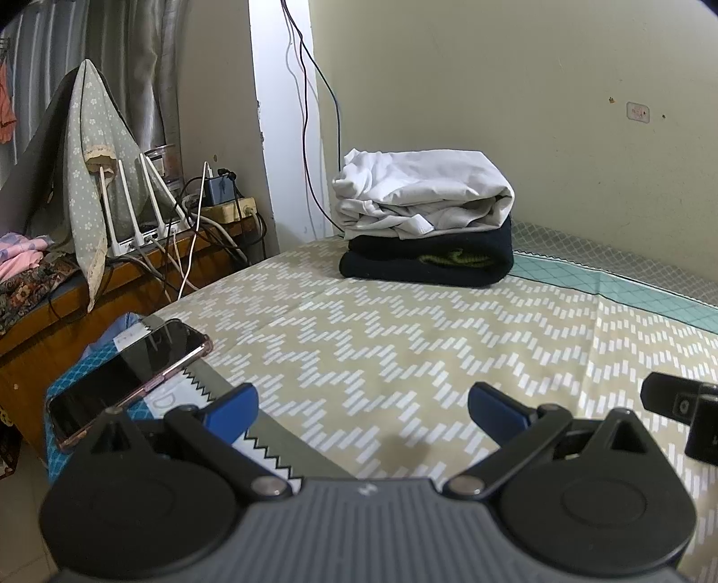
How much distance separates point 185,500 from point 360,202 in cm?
30.6

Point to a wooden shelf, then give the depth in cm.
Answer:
(133, 269), 44.8 cm

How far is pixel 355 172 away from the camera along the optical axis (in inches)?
13.15

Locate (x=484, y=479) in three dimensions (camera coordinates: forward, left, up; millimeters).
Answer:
(60, -25, -38)

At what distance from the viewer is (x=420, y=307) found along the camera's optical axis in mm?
261

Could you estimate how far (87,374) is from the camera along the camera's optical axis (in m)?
0.191

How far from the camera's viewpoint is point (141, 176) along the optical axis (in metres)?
0.509

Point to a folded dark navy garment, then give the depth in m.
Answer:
(426, 263), 0.315 m

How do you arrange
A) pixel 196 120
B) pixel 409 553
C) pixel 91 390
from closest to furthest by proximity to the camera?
1. pixel 409 553
2. pixel 91 390
3. pixel 196 120

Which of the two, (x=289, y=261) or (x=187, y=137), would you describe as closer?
(x=289, y=261)

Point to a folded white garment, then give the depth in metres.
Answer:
[422,197], 0.311 metres

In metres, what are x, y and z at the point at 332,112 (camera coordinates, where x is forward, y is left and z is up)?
(0.578, 0.071, 0.372)

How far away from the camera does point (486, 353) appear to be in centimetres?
20.8

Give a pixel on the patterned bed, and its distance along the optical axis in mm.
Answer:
(404,337), 231 mm

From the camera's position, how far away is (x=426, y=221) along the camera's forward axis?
312 mm

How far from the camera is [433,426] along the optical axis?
16.1 cm

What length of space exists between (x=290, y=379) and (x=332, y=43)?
2.023 feet

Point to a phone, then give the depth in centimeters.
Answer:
(126,377), 19.0 centimeters

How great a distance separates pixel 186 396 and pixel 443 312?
0.639 feet

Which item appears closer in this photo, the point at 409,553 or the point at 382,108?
the point at 409,553

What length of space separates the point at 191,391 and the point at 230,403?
0.116m

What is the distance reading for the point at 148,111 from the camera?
606 millimetres
